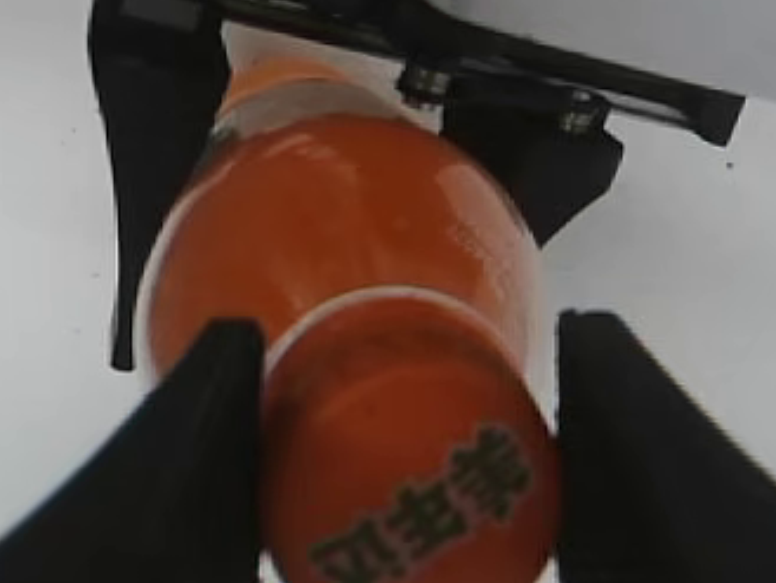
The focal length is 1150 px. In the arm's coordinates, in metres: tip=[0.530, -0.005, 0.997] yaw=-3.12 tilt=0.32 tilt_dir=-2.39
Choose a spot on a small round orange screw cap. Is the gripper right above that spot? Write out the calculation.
Small round orange screw cap: pixel (413, 518)
Going straight down, the gripper lands at: (414, 402)
Gap right in the picture: about -0.005 m
Gap up in the picture: about -0.002 m
Picture right, in the arm's axes = (cos(yaw), sin(yaw)) = (cos(-3.12), sin(-3.12)) = (-1.000, -0.022)
Picture up, in the arm's axes = (-sin(yaw), cos(yaw)) = (0.022, -1.000)
Move = gap right * picture right + gap up * picture up = -0.005 * (-1.000, -0.022) + (-0.002) * (0.022, -1.000) = (0.005, 0.002) m
New position = tip + move = (0.530, -0.005) + (0.005, 0.002) = (0.535, -0.003) m
Length of the move = sqrt(0.005^2 + 0.002^2) = 0.005 m
Lined up (within 0.02 m)? 0.005 < 0.02, so yes
